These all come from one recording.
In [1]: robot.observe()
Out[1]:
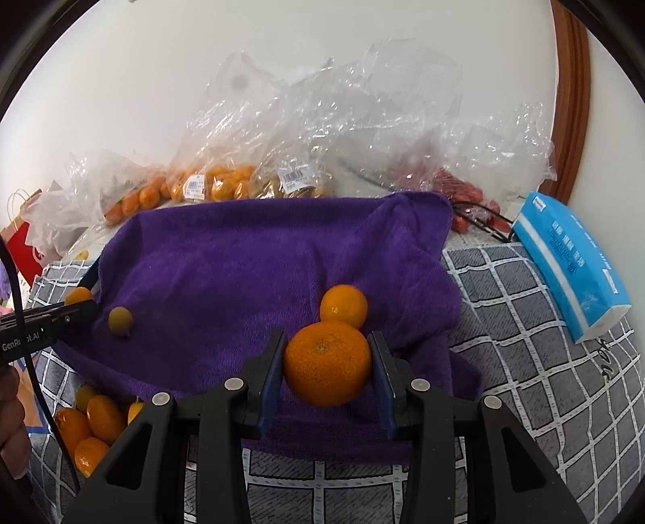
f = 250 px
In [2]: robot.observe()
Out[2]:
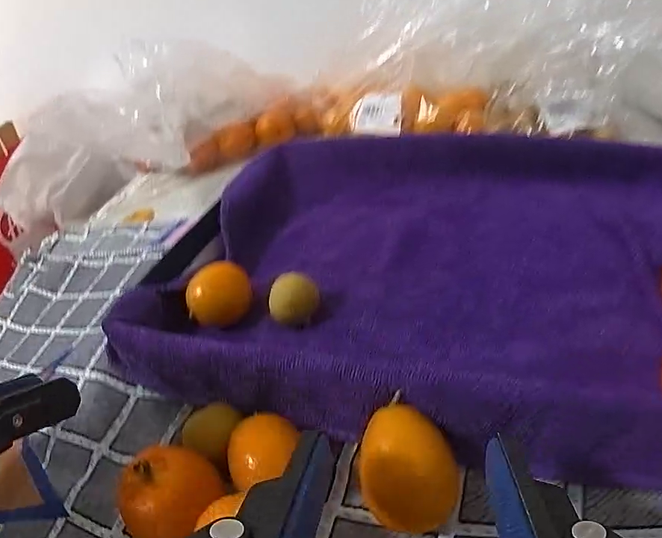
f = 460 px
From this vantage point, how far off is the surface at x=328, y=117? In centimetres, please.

Approximately 43.6 cm.

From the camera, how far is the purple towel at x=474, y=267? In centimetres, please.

Around 22.7 cm.

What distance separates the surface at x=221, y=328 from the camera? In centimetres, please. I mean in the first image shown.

Roughly 16.9 cm from the viewpoint.

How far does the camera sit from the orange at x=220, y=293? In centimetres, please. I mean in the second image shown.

Depth: 22.6 cm.

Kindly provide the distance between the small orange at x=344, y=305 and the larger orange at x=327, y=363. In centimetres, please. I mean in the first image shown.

It's about 6.0 cm.

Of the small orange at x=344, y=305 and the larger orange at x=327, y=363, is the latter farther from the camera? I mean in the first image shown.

no

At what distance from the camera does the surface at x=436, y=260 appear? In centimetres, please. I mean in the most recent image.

The surface at x=436, y=260 sits about 23.9 cm away.

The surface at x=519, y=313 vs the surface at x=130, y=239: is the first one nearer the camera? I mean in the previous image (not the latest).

yes

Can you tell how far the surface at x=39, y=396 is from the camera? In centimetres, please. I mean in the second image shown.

Roughly 17.0 cm.

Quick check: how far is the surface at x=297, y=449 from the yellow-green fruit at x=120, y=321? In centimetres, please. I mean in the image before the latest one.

They're about 17.2 cm apart.

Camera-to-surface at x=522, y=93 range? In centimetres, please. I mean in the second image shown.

Looks like 32.3 cm.

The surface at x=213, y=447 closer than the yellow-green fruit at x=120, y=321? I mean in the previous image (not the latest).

yes

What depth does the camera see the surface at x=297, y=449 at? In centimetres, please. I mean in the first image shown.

About 9.9 cm.

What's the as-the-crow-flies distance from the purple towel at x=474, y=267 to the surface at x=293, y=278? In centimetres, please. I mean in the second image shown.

approx 9.1 cm

